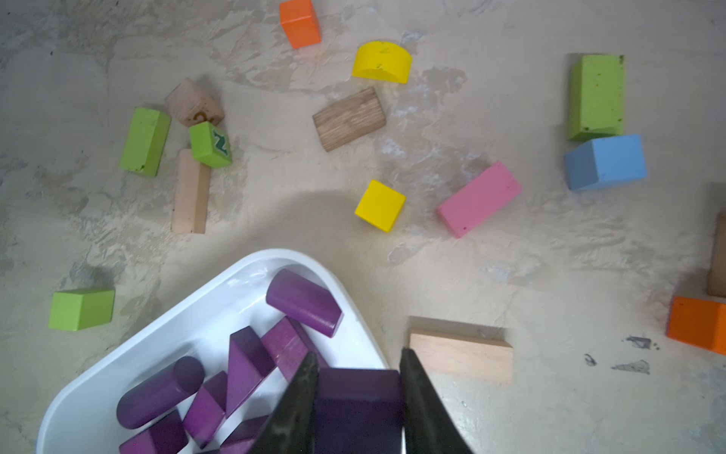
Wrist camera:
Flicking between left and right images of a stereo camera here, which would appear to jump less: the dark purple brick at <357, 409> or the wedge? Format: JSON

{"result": "the wedge"}

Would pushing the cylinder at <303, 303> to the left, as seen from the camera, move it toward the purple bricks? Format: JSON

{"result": "yes"}

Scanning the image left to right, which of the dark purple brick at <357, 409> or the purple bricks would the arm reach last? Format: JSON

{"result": "the dark purple brick"}

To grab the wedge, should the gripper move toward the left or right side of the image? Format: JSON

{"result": "left"}

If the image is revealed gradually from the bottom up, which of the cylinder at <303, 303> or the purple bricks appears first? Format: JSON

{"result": "the purple bricks"}

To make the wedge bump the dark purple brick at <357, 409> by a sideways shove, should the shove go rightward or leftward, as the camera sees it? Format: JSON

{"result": "rightward"}

